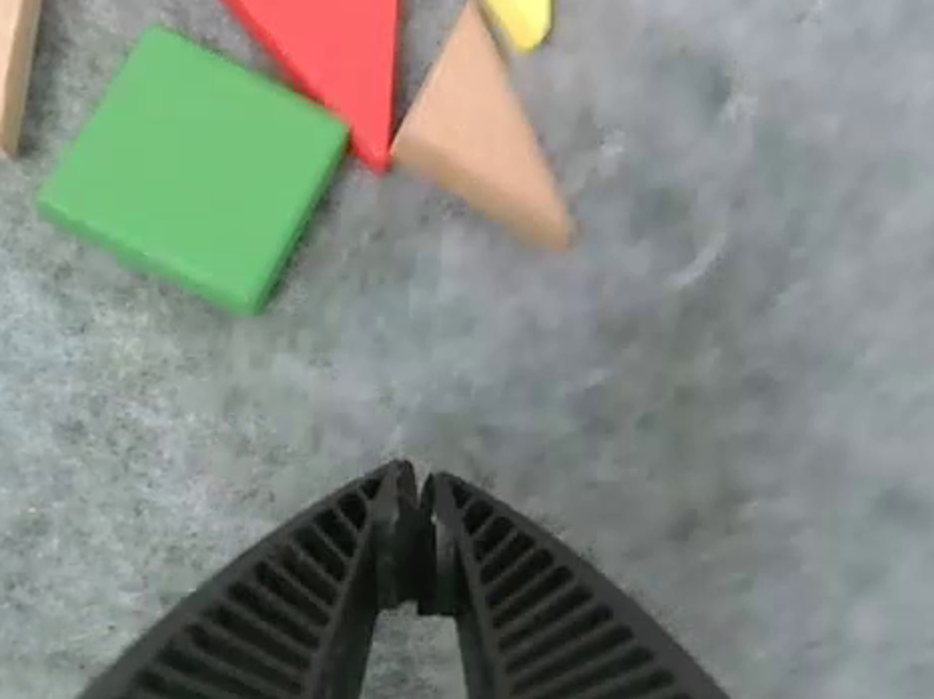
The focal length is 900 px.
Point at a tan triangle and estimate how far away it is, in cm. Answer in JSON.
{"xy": [465, 137], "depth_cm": 15.8}
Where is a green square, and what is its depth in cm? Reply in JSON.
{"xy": [199, 167], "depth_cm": 14.1}
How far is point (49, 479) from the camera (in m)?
0.14
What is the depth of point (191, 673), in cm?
8.9
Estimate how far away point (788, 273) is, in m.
0.18
